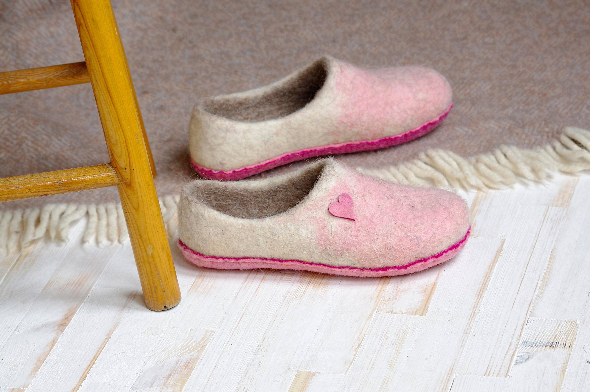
1. What's the depth of the point at (561, 206) in this frame?
95cm
2. What's the depth of the white and pink felted slipper at (322, 223) in this frame?
86cm
3. What's the depth of the point at (538, 201) in this frame?
96cm
4. What's the depth of the point at (166, 326) in this frame?
86cm
5. What's the depth of the point at (445, 223) in this frame?
87cm
6. The white and pink felted slipper at (322, 223) from the point at (445, 223), distance?
11cm
7. How far is the point at (538, 201) away from the point at (561, 206)?
2cm
